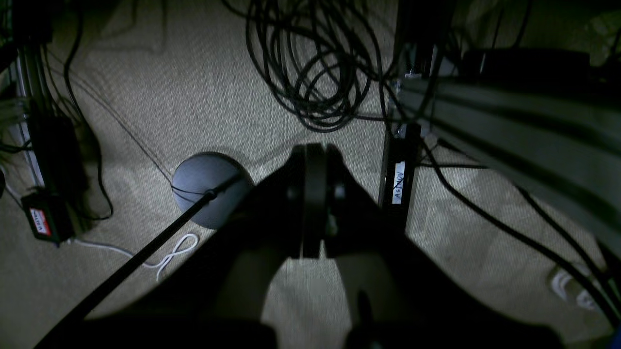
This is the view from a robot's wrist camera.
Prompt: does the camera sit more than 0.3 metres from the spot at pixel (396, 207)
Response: yep

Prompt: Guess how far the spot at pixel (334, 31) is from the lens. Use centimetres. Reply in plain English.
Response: Measured from the camera, the spot at pixel (334, 31) is 62.7 centimetres away.

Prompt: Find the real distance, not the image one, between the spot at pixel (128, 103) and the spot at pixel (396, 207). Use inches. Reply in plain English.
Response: The spot at pixel (396, 207) lies at a distance from the spot at pixel (128, 103) of about 32.0 inches.

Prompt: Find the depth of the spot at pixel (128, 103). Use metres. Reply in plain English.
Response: The depth of the spot at pixel (128, 103) is 0.741 metres.

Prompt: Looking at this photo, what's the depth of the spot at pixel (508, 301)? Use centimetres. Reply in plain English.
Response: The z-distance from the camera to the spot at pixel (508, 301) is 90.7 centimetres.

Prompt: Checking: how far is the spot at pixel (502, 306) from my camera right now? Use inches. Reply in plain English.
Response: The distance from the camera to the spot at pixel (502, 306) is 36.0 inches.

